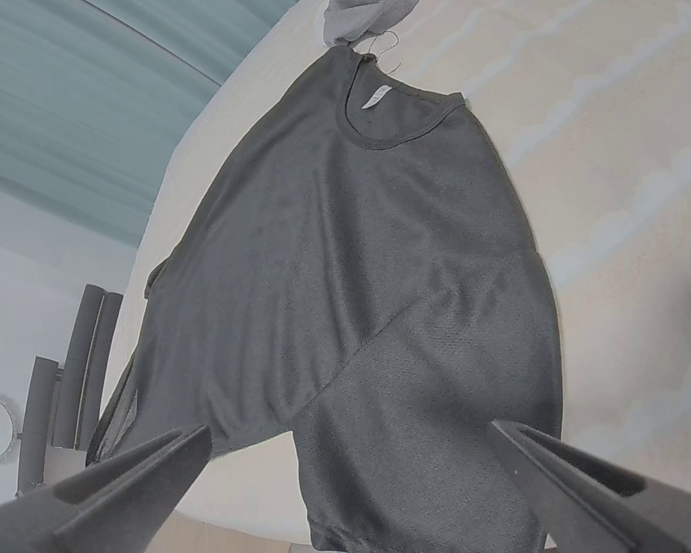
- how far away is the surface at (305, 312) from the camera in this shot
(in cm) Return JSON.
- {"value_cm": 23.1}
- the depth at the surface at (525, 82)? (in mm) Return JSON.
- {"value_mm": 168}
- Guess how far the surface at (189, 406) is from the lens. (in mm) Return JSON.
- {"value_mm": 314}
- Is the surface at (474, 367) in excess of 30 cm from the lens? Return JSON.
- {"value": false}
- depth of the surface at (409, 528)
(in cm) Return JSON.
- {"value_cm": 12.4}
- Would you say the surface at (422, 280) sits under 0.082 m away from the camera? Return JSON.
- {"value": false}
